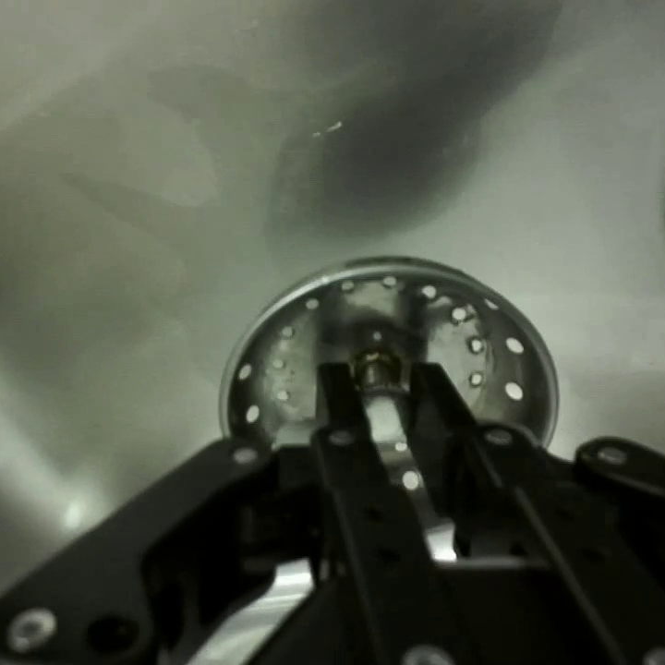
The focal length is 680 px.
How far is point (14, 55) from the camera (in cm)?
21.9
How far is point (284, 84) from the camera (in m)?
0.206
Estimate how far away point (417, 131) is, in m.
0.207
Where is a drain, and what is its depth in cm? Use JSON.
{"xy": [387, 312], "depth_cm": 16.6}
